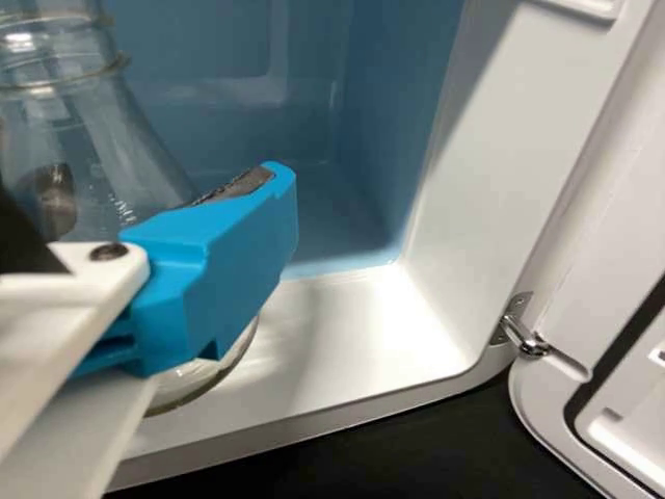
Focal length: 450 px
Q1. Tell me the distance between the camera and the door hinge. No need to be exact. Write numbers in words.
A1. Twenty centimetres

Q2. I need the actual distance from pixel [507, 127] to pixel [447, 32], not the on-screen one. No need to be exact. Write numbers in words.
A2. Six centimetres

